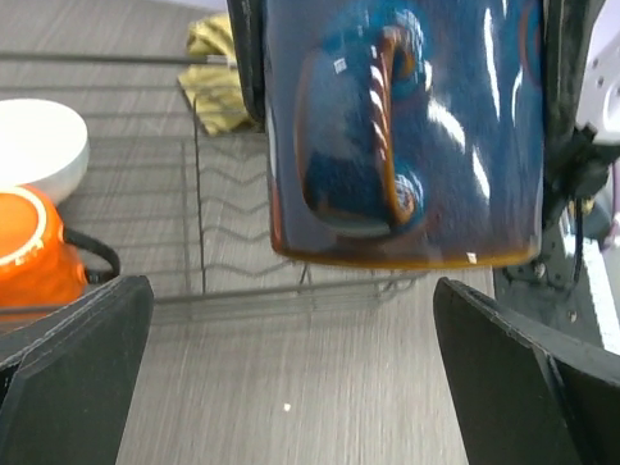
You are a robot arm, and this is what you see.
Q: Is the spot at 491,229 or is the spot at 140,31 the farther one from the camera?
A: the spot at 140,31
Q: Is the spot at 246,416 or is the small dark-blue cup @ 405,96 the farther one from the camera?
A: the spot at 246,416
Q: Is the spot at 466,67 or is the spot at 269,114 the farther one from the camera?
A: the spot at 269,114
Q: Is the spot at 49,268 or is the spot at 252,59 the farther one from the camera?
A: the spot at 49,268
